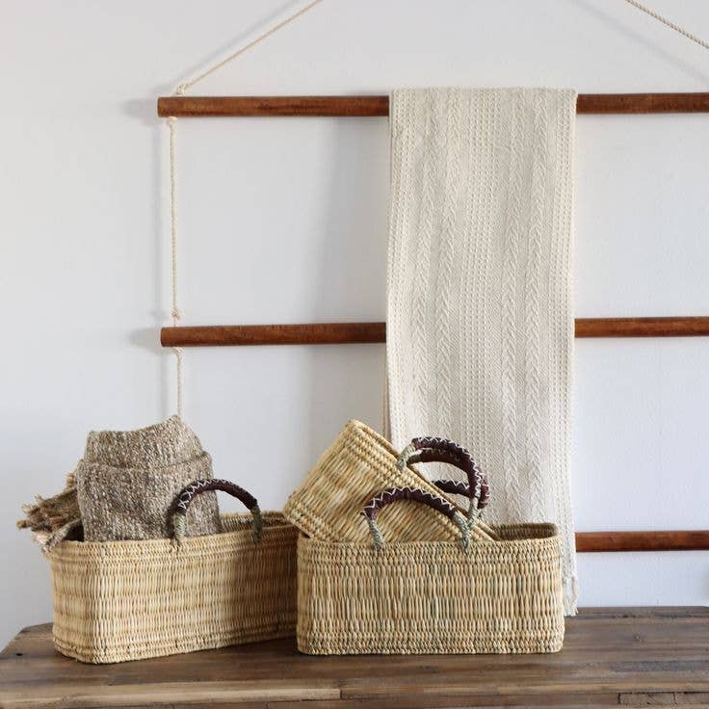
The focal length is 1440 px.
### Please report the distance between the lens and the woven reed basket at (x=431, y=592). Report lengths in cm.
195.8 centimeters

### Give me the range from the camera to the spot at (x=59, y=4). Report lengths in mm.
2289 millimeters

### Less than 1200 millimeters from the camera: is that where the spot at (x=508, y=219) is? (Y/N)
N

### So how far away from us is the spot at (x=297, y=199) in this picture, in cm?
229.3 centimeters

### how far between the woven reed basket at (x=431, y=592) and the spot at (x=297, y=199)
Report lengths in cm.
68.9 centimeters

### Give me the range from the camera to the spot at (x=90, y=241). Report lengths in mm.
2286 millimeters

